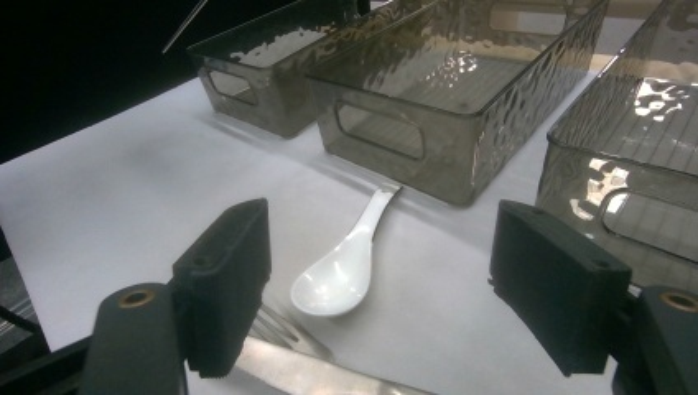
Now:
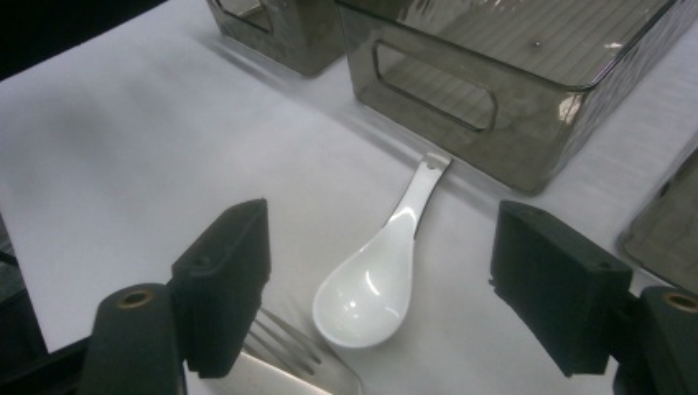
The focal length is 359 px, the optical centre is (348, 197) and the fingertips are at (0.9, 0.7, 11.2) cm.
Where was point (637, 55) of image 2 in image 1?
[520, 98]
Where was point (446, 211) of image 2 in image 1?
[399, 224]
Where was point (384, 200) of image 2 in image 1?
[347, 219]
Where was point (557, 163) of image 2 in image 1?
[477, 179]
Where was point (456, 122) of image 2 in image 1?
[399, 155]
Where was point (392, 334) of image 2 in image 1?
[354, 304]
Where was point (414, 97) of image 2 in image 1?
[367, 141]
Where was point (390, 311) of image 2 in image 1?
[354, 291]
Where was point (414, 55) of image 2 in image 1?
[365, 108]
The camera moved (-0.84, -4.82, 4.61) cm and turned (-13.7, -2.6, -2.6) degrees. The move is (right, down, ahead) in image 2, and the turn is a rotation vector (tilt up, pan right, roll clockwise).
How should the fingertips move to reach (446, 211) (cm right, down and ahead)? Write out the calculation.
In image 1: (399, 224)
Lens distortion: small
With the camera's turn undone = (399, 224) rotated by (13.7, 2.6, 2.6) degrees = (417, 140)
Parallax in y = 140 - 211 = -71 px
Pixels from centre = 140 - 197 = -57 px
Depth = (focal length * move down - pixels from centre * move ahead) / parallax = (359 * (-4.82) - (-57) * 4.61) / (-71) = (-1730.38 - (-262.77)) / (-71) = -1467.61 / (-71) = 20.7 cm
Right of the camera = (x - centre x) * depth / focal length = (446 - 348) * 20.7 / 359 = 5.7 cm
Down from the camera = (y - centre y) * depth / focal length = (211 - 197) * 20.7 / 359 = 0.8 cm
Offset = (right, down, depth) - fingertips = (5.7, 0.8, 20.7) - (0.9, 0.7, 11.2) = (4.8, 0.1, 9.5) cm
Between the fingers? no
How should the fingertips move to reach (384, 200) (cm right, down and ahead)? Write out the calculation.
In image 1: (347, 219)
Lens distortion: small
With the camera's turn undone = (347, 219) rotated by (13.7, 2.6, 2.6) degrees = (364, 133)
Parallax in y = 133 - 200 = -67 px
Pixels from centre = 133 - 197 = -64 px
Depth = (focal length * move down - pixels from centre * move ahead) / parallax = (359 * (-4.82) - (-64) * 4.61) / (-67) = (-1730.38 - (-295.04)) / (-67) = -1435.34 / (-67) = 21.4 cm
Right of the camera = (x - centre x) * depth / focal length = (384 - 348) * 21.4 / 359 = 2.1 cm
Down from the camera = (y - centre y) * depth / focal length = (200 - 197) * 21.4 / 359 = 0.2 cm
Offset = (right, down, depth) - fingertips = (2.1, 0.2, 21.4) - (0.9, 0.7, 11.2) = (1.2, -0.5, 10.2) cm
Between the fingers? no
